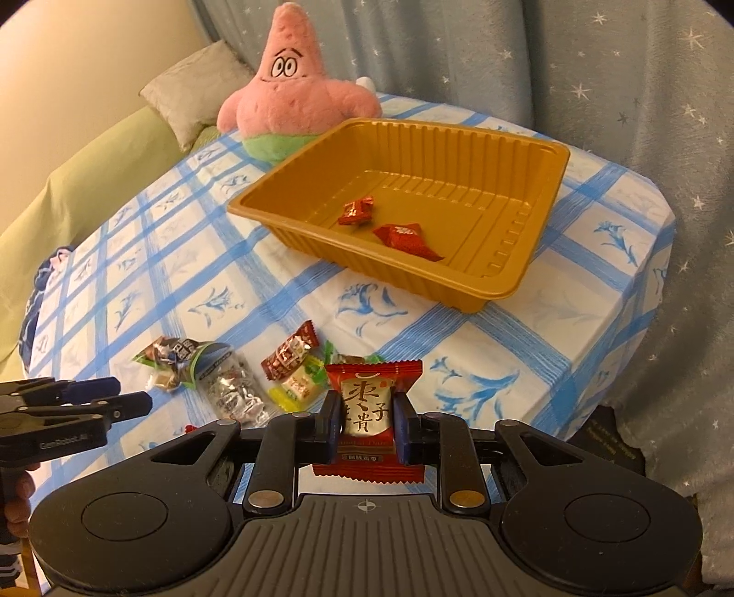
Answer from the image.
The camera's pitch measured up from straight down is 42°.
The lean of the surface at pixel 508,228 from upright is 89°.
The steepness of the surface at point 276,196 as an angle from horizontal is 75°.
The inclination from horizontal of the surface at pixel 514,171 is 75°.
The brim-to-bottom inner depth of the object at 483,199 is 6.6 centimetres.
